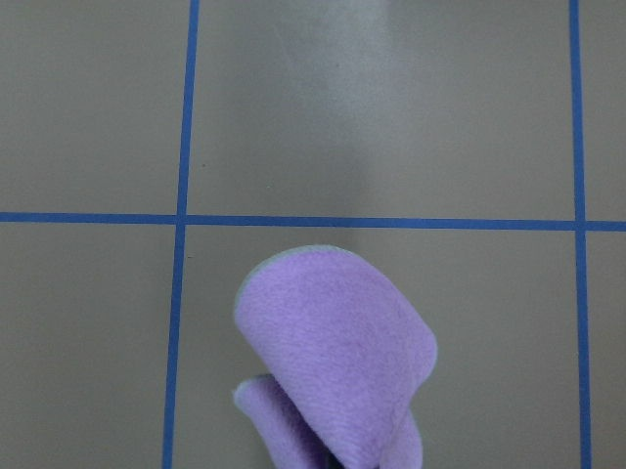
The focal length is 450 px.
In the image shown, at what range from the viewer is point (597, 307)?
0.442 metres

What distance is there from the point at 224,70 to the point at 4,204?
271 mm

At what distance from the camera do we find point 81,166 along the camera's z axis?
1.555 feet

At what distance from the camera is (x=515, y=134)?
1.510 ft

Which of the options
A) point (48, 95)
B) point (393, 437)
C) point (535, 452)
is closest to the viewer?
point (393, 437)

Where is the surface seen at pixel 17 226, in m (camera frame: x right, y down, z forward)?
(-0.310, -0.007, 0.470)

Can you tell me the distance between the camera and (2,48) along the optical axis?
48.9 centimetres

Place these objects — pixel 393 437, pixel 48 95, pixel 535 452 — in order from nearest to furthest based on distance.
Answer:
1. pixel 393 437
2. pixel 535 452
3. pixel 48 95

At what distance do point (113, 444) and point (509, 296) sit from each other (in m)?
0.417

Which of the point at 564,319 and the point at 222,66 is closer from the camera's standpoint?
the point at 564,319

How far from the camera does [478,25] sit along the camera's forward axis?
0.472m

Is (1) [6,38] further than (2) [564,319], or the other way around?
(1) [6,38]

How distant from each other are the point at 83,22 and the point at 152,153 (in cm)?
16.7

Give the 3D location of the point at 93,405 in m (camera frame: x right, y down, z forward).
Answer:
(-0.221, 0.173, 0.451)

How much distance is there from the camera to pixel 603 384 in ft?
1.428

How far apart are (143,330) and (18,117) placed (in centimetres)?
26.6

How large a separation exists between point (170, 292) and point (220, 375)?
0.320ft

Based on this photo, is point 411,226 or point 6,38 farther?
point 6,38

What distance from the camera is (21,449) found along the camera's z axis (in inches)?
17.69

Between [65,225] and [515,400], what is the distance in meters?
0.486

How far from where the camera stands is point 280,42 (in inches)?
18.85

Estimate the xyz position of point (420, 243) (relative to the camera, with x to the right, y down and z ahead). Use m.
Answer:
(0.106, 0.011, 0.454)

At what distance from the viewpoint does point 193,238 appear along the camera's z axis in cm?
46.4
